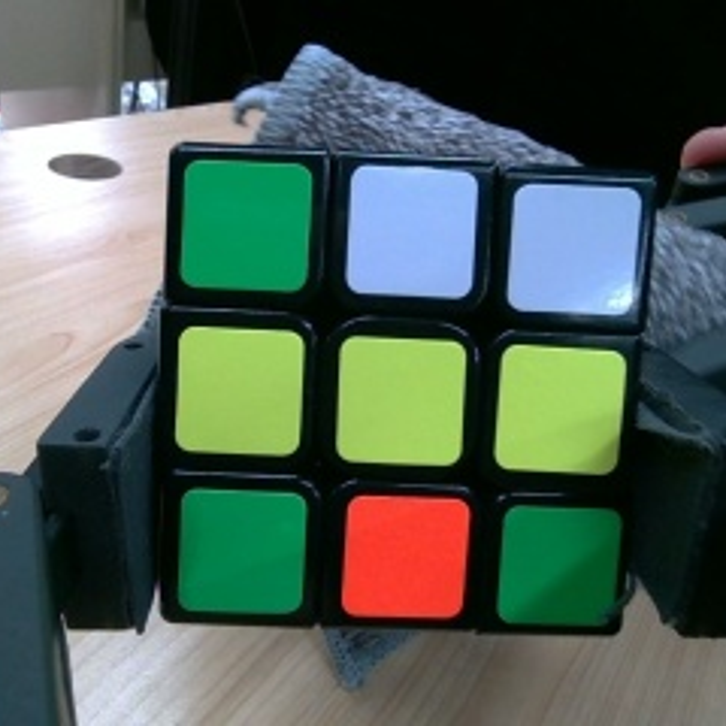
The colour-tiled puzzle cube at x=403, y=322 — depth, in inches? About 3.3 in
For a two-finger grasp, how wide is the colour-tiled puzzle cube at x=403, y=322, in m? About 0.060 m
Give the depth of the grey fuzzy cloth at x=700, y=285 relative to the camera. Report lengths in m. About 0.137 m
